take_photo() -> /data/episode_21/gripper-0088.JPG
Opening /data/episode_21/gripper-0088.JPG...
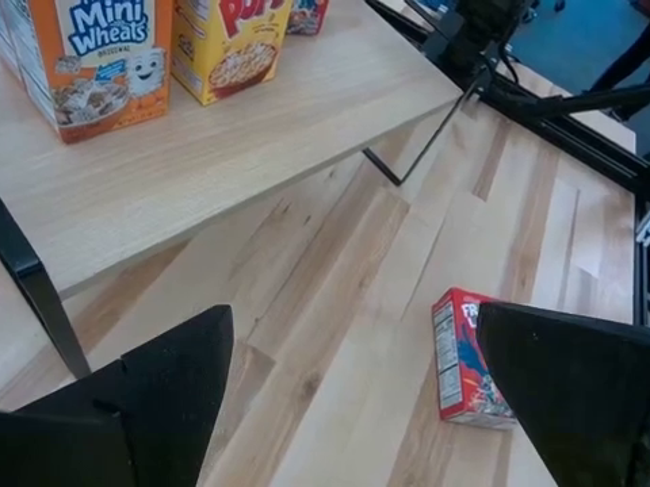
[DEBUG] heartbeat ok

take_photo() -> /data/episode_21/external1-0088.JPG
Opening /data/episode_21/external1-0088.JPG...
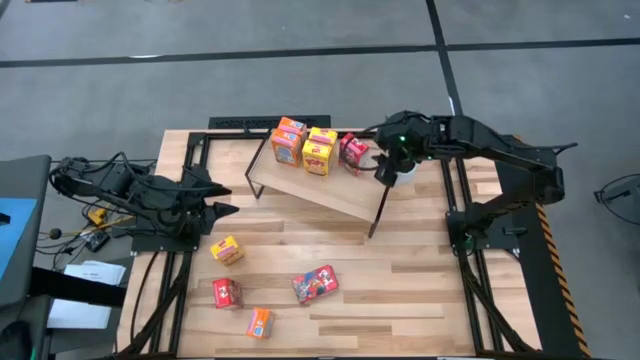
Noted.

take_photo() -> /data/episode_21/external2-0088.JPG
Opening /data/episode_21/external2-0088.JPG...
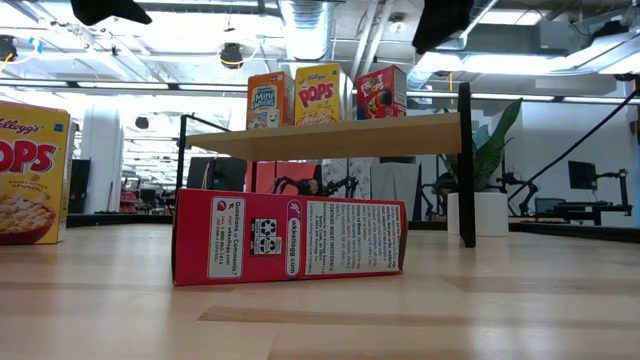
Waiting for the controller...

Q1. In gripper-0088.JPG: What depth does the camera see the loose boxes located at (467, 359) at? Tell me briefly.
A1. Close to 405 mm.

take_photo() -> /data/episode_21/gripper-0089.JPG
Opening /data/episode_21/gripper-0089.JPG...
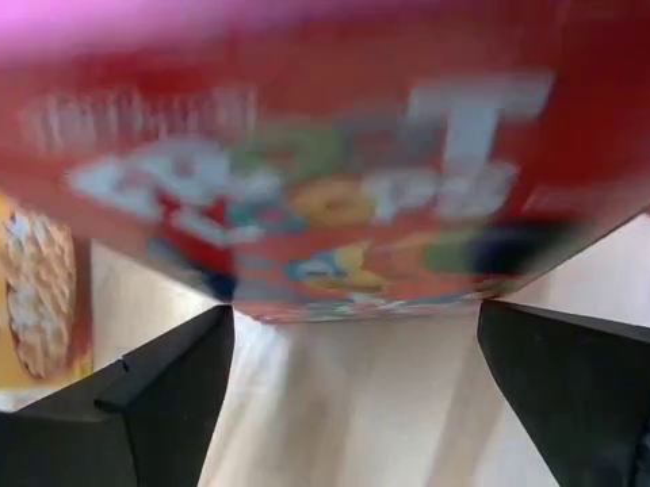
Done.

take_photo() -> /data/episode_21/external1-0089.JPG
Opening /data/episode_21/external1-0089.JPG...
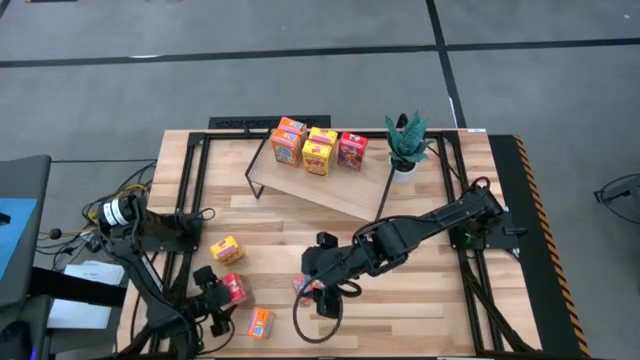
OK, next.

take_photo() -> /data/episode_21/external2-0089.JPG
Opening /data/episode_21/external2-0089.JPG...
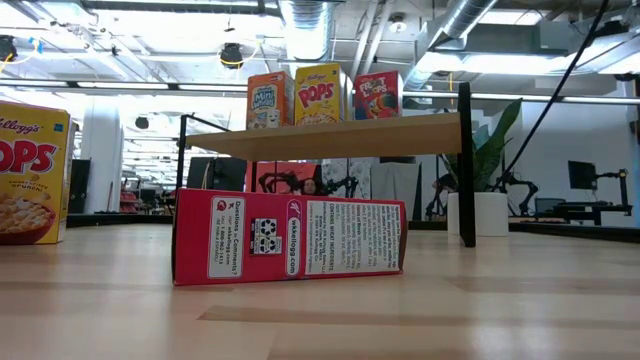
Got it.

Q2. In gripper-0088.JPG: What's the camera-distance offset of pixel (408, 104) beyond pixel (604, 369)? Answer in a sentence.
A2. Depth difference is 332 mm.

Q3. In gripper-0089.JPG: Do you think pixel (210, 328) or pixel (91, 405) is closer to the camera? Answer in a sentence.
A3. It looks like pixel (91, 405) is nearer.

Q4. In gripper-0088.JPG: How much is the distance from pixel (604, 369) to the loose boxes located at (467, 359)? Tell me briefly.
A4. Straight line: 360 mm.

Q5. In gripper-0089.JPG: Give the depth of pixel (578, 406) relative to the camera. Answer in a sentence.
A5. It's about 72 mm away.

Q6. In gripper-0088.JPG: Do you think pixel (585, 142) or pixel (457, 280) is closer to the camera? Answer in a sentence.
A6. The closer one is pixel (457, 280).

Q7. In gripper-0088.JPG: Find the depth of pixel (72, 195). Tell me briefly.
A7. Close to 249 mm.

